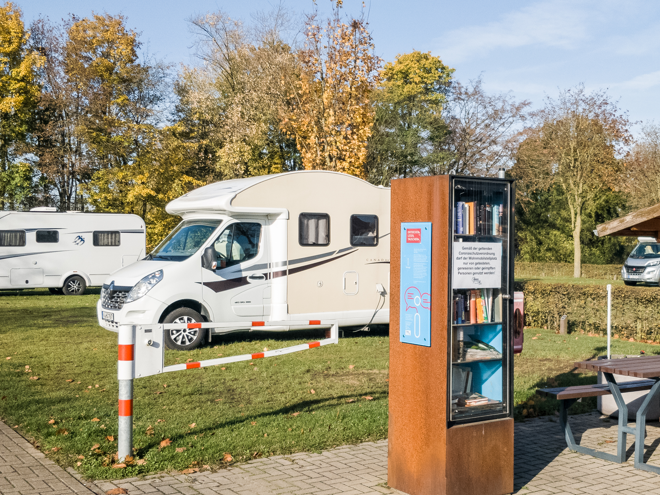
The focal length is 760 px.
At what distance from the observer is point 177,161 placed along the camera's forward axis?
30608mm

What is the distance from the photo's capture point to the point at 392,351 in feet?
17.3

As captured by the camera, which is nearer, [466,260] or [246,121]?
[466,260]

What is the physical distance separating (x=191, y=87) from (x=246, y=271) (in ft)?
80.4

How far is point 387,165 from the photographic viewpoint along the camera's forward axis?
34.2 meters

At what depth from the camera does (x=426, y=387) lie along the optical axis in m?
4.98

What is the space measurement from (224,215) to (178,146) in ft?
63.4

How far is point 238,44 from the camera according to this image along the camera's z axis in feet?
109

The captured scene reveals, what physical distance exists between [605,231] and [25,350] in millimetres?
8792

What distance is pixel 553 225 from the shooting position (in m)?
40.0

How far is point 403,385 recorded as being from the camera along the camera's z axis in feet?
17.0

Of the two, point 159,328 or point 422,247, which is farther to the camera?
point 159,328

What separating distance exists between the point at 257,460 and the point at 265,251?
6242 mm

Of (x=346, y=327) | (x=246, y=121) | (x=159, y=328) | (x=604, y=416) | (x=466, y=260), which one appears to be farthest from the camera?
(x=246, y=121)

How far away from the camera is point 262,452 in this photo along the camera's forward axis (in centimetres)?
627

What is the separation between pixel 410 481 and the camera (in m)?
5.13

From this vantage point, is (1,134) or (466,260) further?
(1,134)

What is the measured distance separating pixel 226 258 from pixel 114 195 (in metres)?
19.8

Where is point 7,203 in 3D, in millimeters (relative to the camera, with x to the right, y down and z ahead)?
(-13699, -1878, 33458)

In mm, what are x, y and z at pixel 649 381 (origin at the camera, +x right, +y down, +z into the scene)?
(3009, 1264, 6890)

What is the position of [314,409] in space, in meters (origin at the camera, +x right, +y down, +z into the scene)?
(-0.16, 1.69, 7.89)

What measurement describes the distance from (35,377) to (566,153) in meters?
28.4

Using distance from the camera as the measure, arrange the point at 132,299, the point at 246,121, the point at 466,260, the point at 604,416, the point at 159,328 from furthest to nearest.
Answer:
the point at 246,121, the point at 132,299, the point at 604,416, the point at 159,328, the point at 466,260
